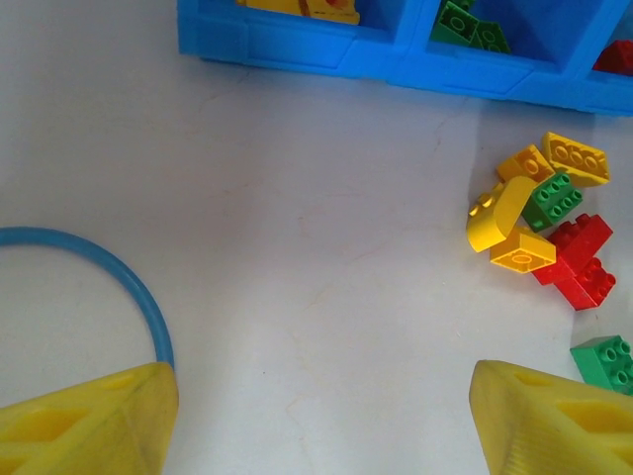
Query: If this photo were printed and then turned round through a full circle, which side would the blue tray at (557, 39) be on, left or right?
Result: Right
Query: Ignoring the half of the frame that the part of the blue tray at (557, 39) is in, which half remains to look at, left or right?
Result: Left
